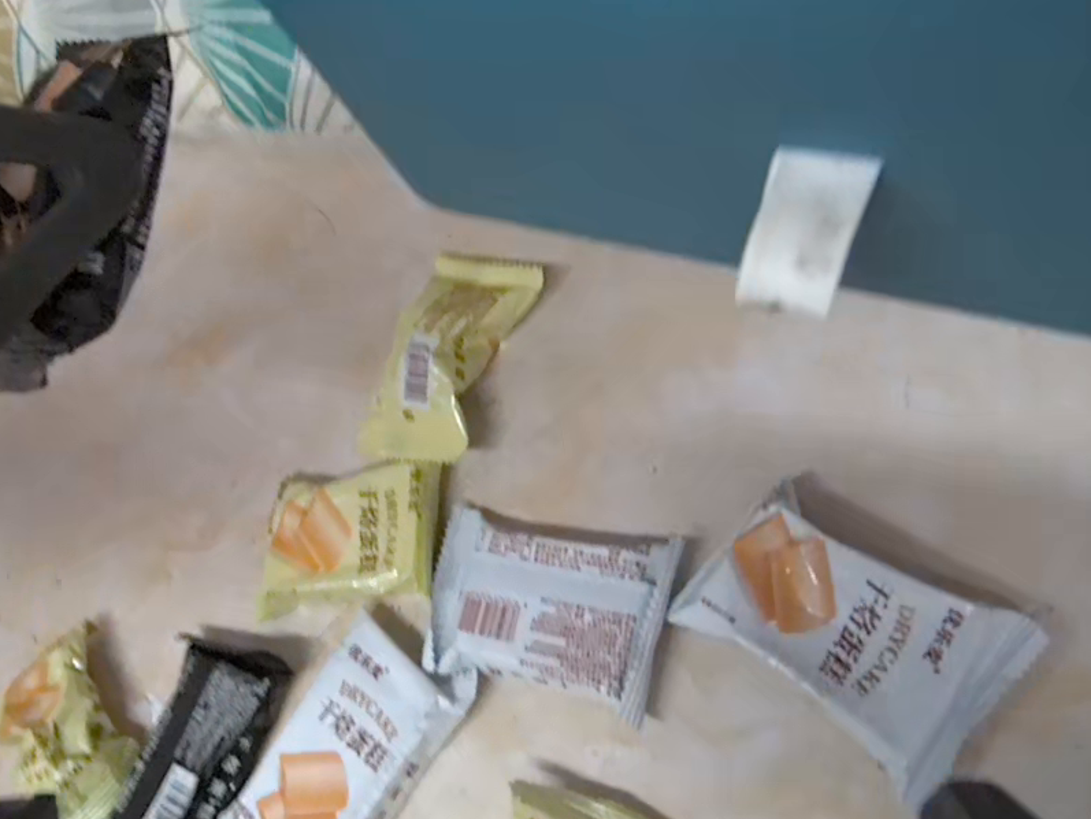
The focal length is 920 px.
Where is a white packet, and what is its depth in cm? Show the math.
Location: (377, 716)
Opposite edges: (272, 740), (396, 813)
Span in pixels = sqrt((396 - 272)**2 + (813 - 740)**2) = 144 px
Actual span ~ 4.7 cm
Distance from the camera = focal length * actual span / span in pixels = 920 * 4.7 / 144 = 30.0 cm
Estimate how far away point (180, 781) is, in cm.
30.7
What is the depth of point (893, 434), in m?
0.292
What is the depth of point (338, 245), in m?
0.428
